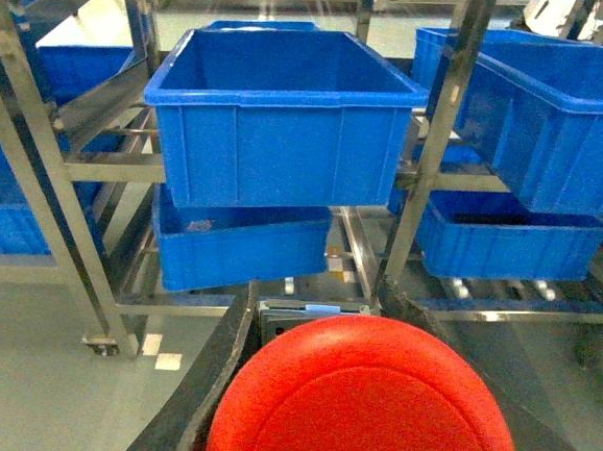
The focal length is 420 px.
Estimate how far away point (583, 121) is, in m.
0.533
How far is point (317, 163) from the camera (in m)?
0.571
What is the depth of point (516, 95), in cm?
64.0
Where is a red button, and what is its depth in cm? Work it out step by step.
Position in the image: (363, 399)
Opposite edges: (231, 382), (483, 382)
Size in pixels = 483 − 231 = 252 px
Actual size ≈ 3.8 cm
Depth = focal length × actual size / size in pixels = 420 × 3.8 / 252 = 6.3 cm
